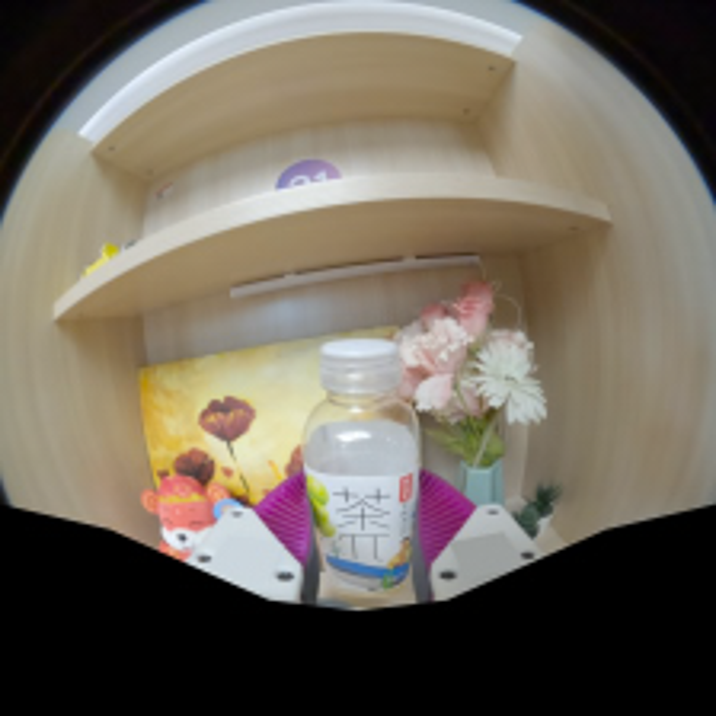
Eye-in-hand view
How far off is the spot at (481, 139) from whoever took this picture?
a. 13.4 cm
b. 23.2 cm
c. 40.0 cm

c.

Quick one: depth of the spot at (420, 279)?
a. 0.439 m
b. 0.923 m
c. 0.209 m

a.

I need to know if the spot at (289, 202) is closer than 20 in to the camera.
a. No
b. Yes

b.

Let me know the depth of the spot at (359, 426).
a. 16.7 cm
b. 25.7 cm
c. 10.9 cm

c.

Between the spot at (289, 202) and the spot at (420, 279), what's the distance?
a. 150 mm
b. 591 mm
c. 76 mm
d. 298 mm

d.

